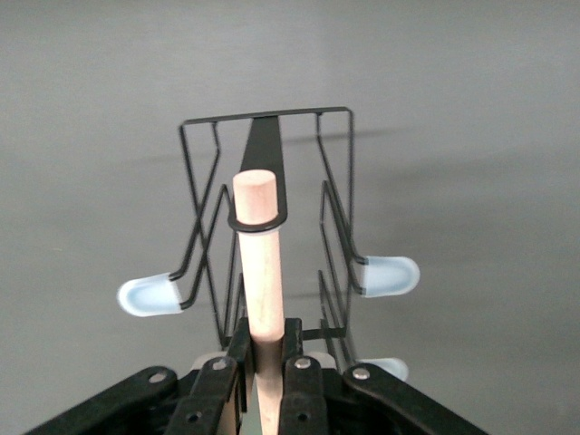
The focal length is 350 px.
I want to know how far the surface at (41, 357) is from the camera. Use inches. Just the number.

24.1

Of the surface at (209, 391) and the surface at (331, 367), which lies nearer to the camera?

surface at (209, 391)

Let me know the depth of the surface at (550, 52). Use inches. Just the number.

16.5

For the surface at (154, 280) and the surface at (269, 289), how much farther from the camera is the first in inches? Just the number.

1.0

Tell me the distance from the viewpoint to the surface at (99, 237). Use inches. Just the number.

20.8

